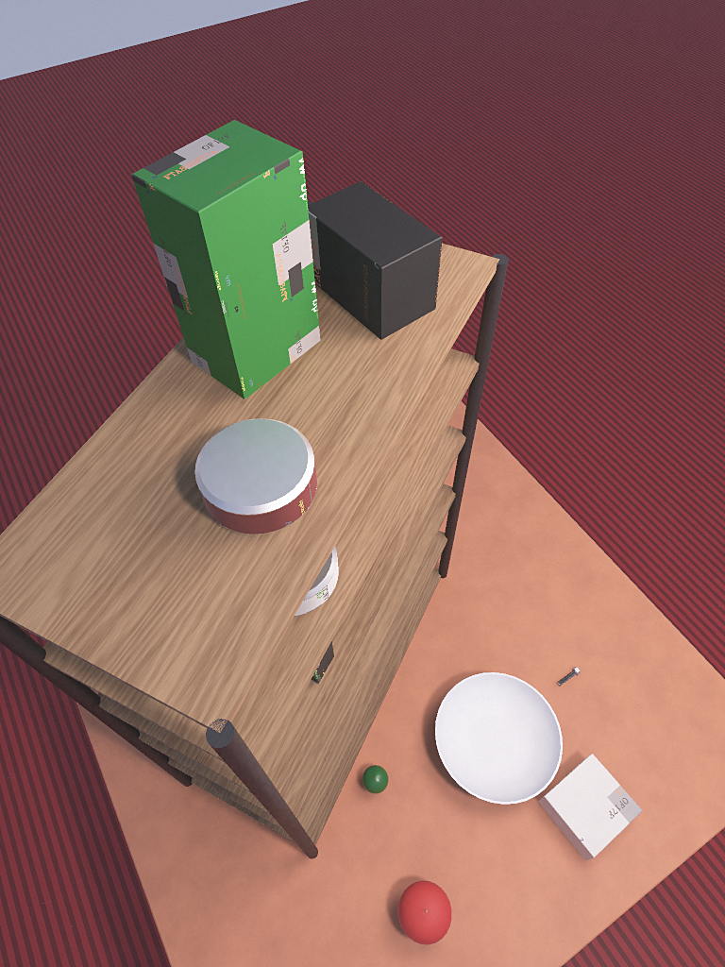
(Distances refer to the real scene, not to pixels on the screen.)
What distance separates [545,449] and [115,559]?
1.889 m

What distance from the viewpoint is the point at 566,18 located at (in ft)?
13.488

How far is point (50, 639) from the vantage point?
425 millimetres

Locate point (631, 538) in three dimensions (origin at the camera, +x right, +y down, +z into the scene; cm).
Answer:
(81.2, 16.7, 196.9)

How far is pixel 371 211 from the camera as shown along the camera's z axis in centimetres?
56.1

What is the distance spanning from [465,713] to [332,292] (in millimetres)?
732

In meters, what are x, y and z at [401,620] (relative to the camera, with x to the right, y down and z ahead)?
(0.060, 0.211, 0.998)

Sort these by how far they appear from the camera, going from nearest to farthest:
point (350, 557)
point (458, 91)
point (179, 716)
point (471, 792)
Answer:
1. point (179, 716)
2. point (350, 557)
3. point (471, 792)
4. point (458, 91)

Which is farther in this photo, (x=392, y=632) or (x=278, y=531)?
(x=392, y=632)

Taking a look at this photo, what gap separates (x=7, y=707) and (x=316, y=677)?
4.715ft

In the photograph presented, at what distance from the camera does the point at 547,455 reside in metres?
2.153

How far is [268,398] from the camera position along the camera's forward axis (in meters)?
0.542

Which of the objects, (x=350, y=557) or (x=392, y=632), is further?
(x=392, y=632)

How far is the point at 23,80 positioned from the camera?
12.327 feet

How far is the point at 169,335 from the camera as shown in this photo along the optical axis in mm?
2515

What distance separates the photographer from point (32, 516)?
1.575 feet

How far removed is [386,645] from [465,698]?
18.2 cm
